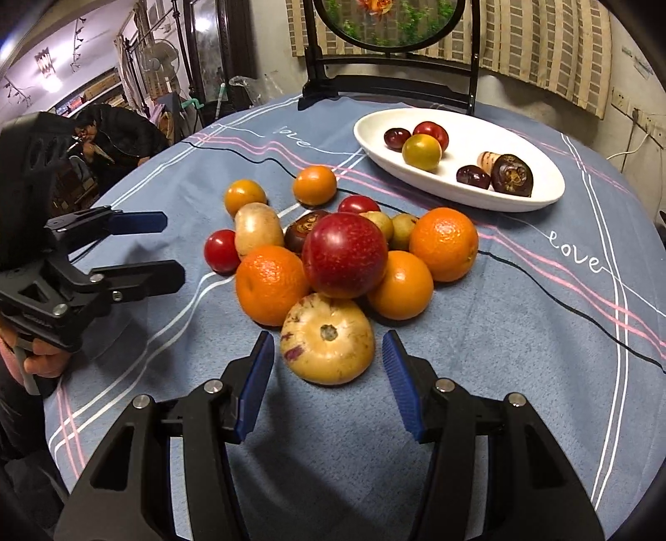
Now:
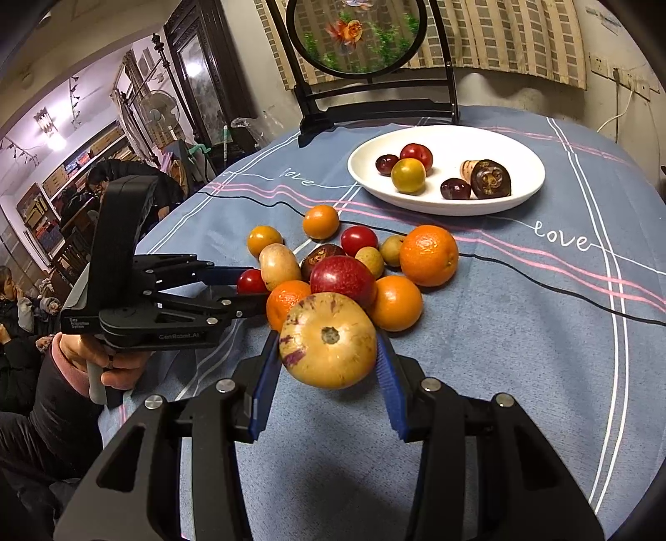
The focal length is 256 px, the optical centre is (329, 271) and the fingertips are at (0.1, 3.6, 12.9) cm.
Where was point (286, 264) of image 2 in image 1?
[267, 228]
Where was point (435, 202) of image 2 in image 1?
[454, 185]
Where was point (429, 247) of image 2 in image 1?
[451, 235]
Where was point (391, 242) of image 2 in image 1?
[401, 220]
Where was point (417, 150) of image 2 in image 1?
[434, 129]
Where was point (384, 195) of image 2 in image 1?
[394, 167]
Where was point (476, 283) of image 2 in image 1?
[491, 286]
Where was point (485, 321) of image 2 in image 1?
[499, 331]
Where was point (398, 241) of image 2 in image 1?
[410, 222]
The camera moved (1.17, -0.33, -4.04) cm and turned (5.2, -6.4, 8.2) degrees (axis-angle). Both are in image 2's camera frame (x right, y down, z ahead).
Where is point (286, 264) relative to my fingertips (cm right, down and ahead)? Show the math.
In image 1: (267, 228)
Lens distortion: small
Corrected for the turn = (267, 228) rotated by (-5.2, 6.4, -8.2) degrees = (293, 259)
Parallax in x = 293 - 286 = 7 px, too small to triangulate
Depth: about 20.2 cm
Right of the camera = (x - centre x) * depth / focal length = (286 - 329) * 20.2 / 256 = -3.4 cm
Down from the camera = (y - centre y) * depth / focal length = (264 - 271) * 20.2 / 256 = -0.6 cm
From the fingertips = (right, down, depth) - fingertips = (-3.4, -0.6, 20.2) - (0.1, 3.6, 12.9) = (-3.5, -4.2, 7.3) cm
If I closed now, would that point be between the fingertips? no
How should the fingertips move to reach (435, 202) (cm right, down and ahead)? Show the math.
In image 1: (454, 185)
Lens distortion: too large to triangulate
Depth: about 19.9 cm
Right of the camera: about 8.9 cm
Down from the camera: about -5.9 cm
From the fingertips = (right, down, depth) - fingertips = (8.9, -5.9, 19.9) - (0.1, 3.6, 12.9) = (8.8, -9.5, 7.0) cm
If I closed now, would that point be between the fingertips? no
